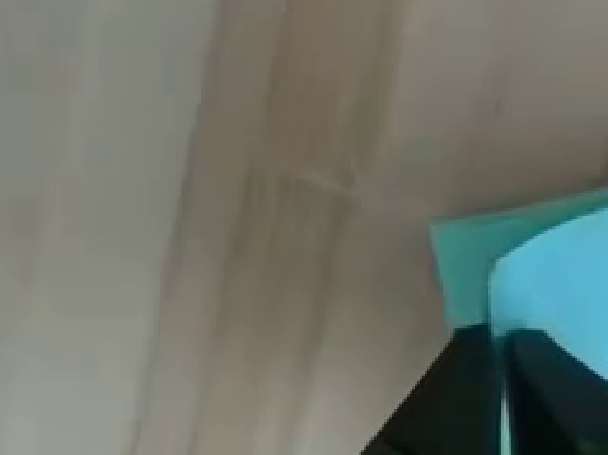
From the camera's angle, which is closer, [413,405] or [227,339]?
[413,405]

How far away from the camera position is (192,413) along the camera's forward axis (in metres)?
0.132

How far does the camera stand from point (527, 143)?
12.2cm

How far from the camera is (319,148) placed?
12.3 centimetres

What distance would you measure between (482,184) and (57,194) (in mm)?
62

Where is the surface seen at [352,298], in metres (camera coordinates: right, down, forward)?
(0.008, 0.011, 0.128)

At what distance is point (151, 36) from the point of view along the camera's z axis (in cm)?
12.1

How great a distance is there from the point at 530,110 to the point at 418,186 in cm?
2.0

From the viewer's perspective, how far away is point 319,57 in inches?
4.76

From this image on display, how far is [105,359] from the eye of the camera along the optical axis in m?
0.131

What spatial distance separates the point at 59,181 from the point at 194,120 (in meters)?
0.021

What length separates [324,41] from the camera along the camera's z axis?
4.74 inches

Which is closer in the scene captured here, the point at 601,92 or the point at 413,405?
the point at 413,405

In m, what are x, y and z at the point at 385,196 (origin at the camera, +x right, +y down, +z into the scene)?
(0.013, -0.005, 0.124)

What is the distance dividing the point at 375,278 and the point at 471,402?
1.85 inches

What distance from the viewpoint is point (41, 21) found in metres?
0.122

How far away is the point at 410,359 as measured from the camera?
0.424 feet

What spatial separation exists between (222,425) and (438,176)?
0.168 feet

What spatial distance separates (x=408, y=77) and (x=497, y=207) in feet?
0.078

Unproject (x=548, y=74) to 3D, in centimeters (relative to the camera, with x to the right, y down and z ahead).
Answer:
(3.7, -2.3, 12.0)

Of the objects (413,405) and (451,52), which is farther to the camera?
(451,52)
